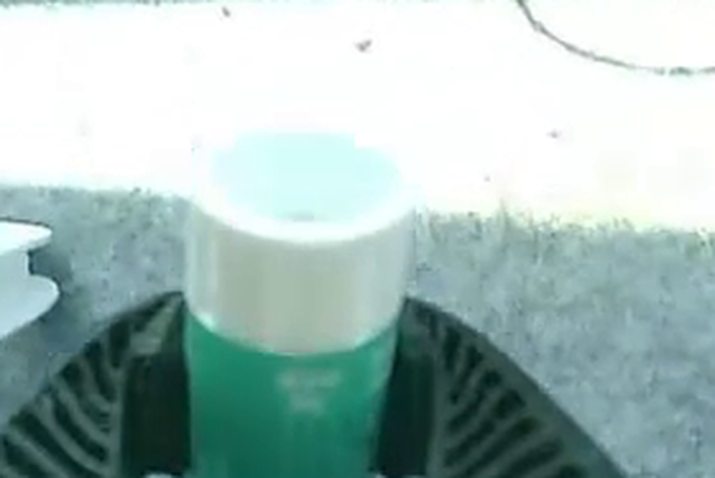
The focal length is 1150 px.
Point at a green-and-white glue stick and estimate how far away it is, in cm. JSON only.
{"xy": [277, 336], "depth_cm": 10.8}
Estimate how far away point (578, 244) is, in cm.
27.3
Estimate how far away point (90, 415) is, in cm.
10.5
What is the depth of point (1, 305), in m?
0.265
